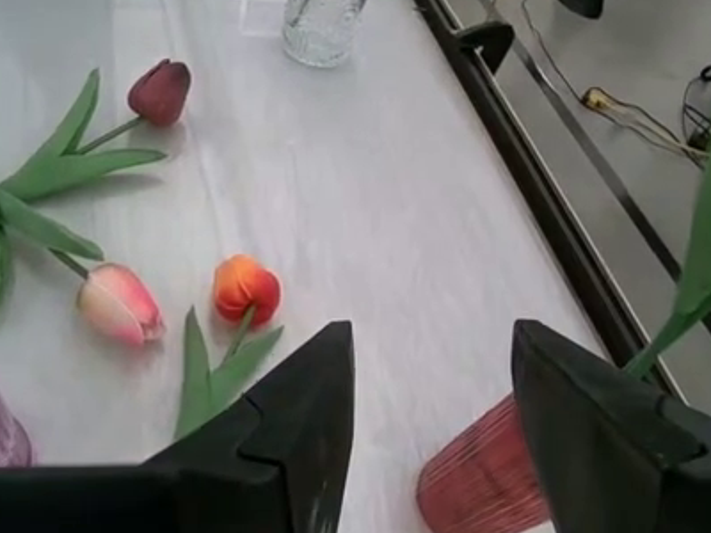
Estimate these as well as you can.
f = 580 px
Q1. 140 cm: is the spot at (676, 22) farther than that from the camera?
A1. yes

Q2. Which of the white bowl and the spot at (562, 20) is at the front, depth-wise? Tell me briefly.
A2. I can't answer that: there isn't a white bowl in the photo.

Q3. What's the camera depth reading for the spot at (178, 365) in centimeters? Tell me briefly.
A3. 31.2 cm, roughly.

